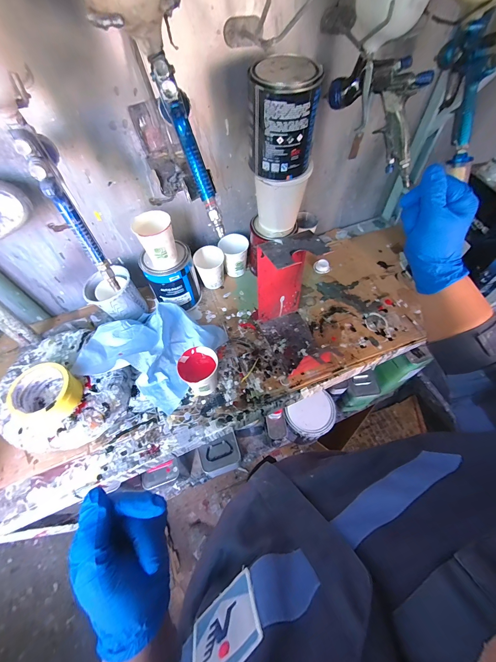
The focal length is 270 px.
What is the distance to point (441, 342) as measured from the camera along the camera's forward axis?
0.374 m

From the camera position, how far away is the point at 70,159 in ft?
1.439

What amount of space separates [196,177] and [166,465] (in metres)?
0.800

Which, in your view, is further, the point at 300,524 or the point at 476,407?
the point at 476,407

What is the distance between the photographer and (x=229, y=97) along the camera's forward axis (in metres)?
0.464

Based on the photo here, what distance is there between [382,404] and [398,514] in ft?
4.432

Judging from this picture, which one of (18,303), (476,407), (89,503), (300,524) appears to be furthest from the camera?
(18,303)

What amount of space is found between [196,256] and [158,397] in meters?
0.340

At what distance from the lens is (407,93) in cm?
41.6

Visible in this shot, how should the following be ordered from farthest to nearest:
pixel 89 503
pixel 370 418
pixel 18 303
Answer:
pixel 370 418, pixel 18 303, pixel 89 503

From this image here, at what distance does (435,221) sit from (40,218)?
621 mm

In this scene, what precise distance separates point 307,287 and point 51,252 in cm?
56.1

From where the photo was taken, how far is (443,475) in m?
0.251

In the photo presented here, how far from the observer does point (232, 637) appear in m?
0.206

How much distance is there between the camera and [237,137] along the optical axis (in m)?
0.519

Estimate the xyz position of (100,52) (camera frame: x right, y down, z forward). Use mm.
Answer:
(-196, -368, 360)

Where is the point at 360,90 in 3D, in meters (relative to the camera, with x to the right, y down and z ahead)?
(0.181, -0.387, 0.440)

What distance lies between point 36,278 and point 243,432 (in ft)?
2.575

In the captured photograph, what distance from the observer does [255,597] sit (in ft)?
0.727

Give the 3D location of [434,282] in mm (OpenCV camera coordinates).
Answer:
(238, -62, 349)

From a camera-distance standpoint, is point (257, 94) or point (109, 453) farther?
point (109, 453)

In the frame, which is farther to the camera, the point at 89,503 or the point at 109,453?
the point at 109,453

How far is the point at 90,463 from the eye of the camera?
49.4cm
